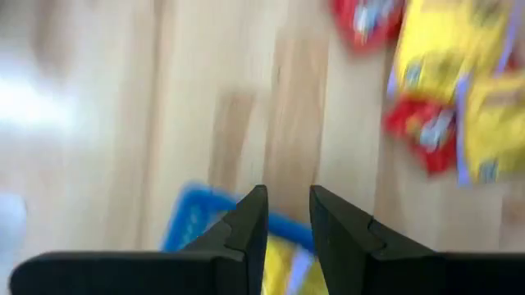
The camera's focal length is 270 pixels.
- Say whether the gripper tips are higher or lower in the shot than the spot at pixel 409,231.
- higher
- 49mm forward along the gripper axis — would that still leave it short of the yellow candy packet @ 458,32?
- yes
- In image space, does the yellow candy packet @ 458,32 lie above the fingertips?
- yes
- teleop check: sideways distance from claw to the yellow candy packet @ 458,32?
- 12.1cm right
